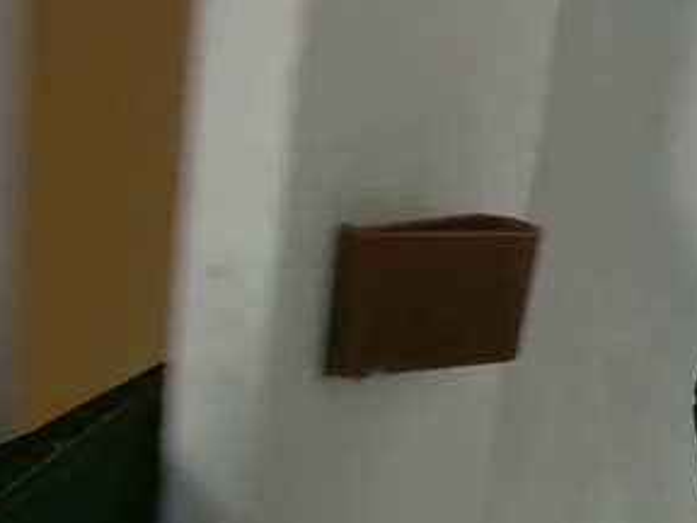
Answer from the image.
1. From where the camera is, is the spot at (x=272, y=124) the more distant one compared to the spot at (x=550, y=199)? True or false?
false
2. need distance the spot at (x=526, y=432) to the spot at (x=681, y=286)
2.4 in
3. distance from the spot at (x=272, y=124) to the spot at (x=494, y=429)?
6.8 in
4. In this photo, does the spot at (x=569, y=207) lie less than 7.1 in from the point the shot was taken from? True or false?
false
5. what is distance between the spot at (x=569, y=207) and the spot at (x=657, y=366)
1.9 in
